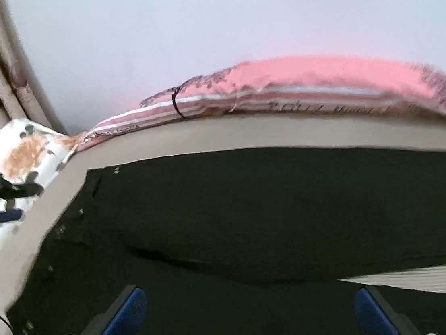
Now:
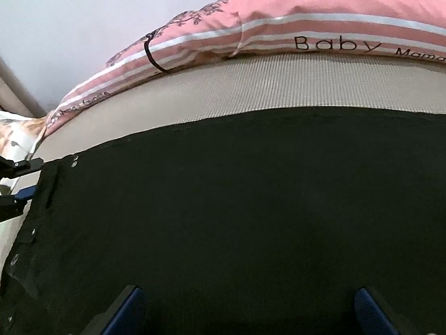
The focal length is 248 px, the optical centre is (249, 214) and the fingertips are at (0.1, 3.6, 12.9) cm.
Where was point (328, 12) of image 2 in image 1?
[290, 86]
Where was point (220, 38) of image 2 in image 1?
[223, 100]
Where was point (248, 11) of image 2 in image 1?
[241, 83]
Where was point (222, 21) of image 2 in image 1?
[225, 88]
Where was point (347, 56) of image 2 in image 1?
[304, 113]
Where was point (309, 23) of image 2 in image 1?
[277, 93]
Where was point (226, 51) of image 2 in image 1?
[226, 108]
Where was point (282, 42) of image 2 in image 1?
[262, 105]
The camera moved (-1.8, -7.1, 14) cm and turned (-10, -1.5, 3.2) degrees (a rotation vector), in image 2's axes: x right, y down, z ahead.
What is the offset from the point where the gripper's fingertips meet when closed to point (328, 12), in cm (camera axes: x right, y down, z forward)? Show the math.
Match in image 1: (290, 86)
Lens distortion: too large to triangulate
Depth ~ 17.4 cm
Right of the camera ~ 7.7 cm
Down from the camera ~ -19.8 cm
From the fingertips = (right, down, depth) - fingertips = (7.7, -19.8, 17.4) - (0.1, 3.6, 12.9) = (7.6, -23.4, 4.5) cm
Is that point where the fingertips would close? no
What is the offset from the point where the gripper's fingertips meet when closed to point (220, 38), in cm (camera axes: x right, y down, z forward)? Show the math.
Match in image 1: (223, 100)
Lens distortion: too large to triangulate
Depth ~ 23.0 cm
Right of the camera ~ -3.3 cm
Down from the camera ~ -20.1 cm
From the fingertips = (right, down, depth) - fingertips = (-3.3, -20.1, 23.0) - (0.1, 3.6, 12.9) = (-3.4, -23.7, 10.1) cm
Is that point where the fingertips would close? no
